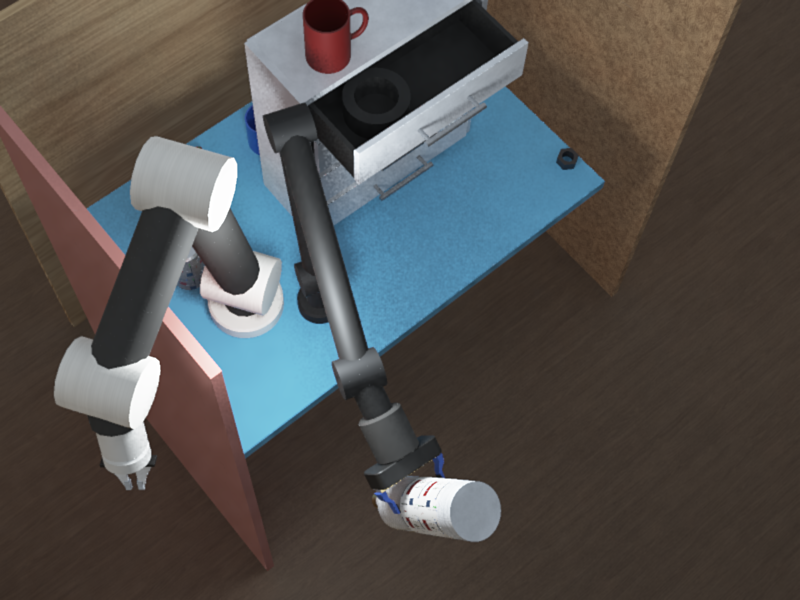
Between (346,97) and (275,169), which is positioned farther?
(275,169)

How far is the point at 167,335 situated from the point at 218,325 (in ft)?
1.253

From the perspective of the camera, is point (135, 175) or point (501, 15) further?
point (501, 15)

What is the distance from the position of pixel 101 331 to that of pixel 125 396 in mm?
100

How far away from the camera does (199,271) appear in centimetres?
227.6

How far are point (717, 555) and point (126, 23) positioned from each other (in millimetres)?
1832

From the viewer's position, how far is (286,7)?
2746 millimetres

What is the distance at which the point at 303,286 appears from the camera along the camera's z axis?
217.4 centimetres

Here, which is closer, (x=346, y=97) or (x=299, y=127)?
(x=299, y=127)

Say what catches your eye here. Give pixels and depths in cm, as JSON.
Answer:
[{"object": "mug", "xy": [330, 45], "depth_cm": 193.7}]

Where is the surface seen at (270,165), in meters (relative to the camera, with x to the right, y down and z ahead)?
(-0.247, -0.256, 2.318)

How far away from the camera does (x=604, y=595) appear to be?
2893 mm

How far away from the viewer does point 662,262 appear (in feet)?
10.792

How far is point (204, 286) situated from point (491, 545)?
3.722 feet

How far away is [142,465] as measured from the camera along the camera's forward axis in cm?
185.8

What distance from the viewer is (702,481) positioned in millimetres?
3023

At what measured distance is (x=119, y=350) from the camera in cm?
173.3

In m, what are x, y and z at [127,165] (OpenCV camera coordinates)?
(-0.622, -0.307, 2.779)
